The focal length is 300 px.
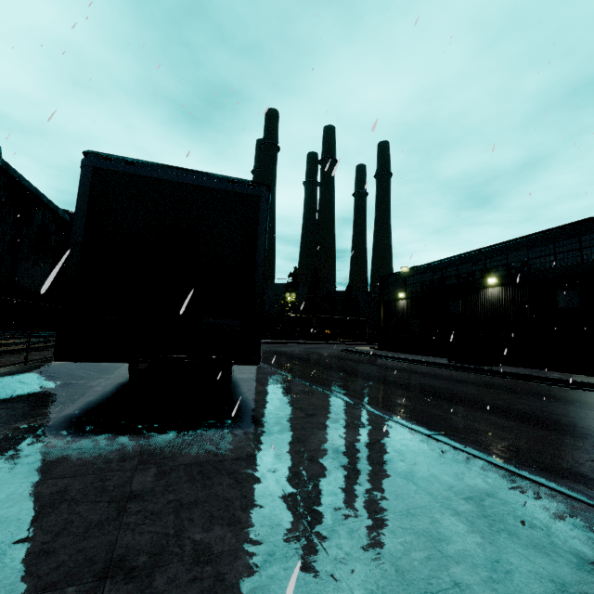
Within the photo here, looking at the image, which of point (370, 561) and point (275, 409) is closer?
point (370, 561)

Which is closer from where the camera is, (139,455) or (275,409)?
(139,455)

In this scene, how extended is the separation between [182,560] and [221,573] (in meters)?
0.27

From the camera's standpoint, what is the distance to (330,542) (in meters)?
2.01

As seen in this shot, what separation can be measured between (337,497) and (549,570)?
142 cm

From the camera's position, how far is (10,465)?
9.36 ft

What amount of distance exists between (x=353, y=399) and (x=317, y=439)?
266cm

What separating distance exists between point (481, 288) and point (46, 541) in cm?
2385

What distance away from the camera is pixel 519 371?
15.0 metres

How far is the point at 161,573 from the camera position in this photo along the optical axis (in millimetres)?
1691

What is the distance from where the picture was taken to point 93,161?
409 cm

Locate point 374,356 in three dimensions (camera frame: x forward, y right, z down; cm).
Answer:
(2373, 619, 478)

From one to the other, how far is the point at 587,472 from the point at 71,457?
6.30 meters

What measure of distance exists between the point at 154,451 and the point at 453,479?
3198 millimetres

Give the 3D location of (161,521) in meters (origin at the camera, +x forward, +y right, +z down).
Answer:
(2.14, -0.97, 1.62)

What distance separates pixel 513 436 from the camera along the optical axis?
17.5ft

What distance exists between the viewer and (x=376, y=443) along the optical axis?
3.93 metres

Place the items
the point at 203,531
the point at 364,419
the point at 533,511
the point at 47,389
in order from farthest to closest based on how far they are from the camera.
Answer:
1. the point at 47,389
2. the point at 364,419
3. the point at 533,511
4. the point at 203,531

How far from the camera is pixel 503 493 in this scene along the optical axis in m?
2.78

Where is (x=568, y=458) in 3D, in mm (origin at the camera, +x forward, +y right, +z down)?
(4449, 4067, 2412)

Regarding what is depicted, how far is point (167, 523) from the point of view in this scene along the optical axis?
2115 millimetres

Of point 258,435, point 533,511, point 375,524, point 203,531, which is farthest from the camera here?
point 258,435

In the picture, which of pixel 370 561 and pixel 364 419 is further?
pixel 364 419
